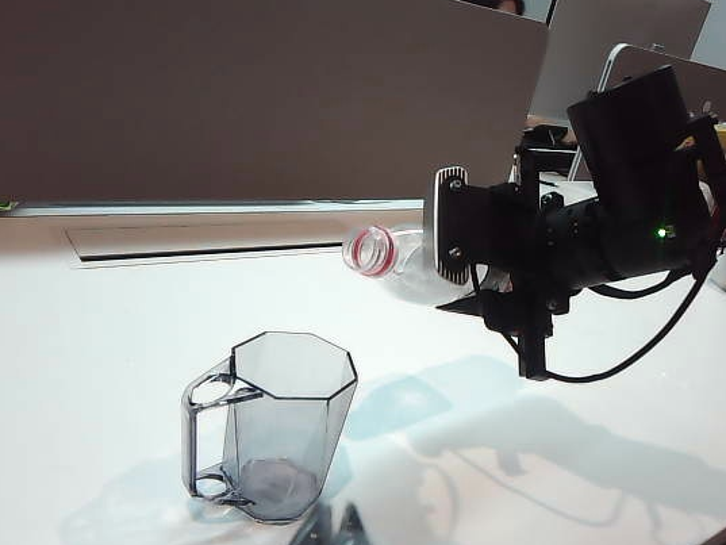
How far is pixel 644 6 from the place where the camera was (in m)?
1.672

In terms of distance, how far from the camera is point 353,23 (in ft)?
2.875

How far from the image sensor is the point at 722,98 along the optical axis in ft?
4.752

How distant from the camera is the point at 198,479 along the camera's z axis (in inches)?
15.79

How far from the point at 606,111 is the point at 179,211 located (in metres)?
0.668

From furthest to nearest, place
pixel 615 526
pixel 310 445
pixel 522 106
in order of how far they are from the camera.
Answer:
pixel 522 106 → pixel 615 526 → pixel 310 445

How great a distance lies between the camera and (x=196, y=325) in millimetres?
617

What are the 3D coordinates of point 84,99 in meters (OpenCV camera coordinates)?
(-0.328, -0.204, 0.751)

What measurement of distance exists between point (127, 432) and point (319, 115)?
58.8 centimetres

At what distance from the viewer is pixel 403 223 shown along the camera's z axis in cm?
103.0

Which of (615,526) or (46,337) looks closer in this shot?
(615,526)

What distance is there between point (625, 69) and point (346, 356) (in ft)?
3.641

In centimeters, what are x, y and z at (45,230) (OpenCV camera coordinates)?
(-37.5, -4.9, 75.3)

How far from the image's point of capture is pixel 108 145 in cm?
79.1

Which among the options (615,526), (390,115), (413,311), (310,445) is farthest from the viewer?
(390,115)

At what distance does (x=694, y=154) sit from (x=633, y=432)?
320 millimetres

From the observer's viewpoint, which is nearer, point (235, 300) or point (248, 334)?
point (248, 334)

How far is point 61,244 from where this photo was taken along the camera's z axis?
2.393ft

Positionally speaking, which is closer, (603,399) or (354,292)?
(603,399)

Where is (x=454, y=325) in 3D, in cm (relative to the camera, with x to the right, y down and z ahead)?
(10.8, 6.2, 71.6)

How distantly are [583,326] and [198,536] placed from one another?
55.8cm

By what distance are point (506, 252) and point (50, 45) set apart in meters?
0.581

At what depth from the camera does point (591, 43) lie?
1.609 m
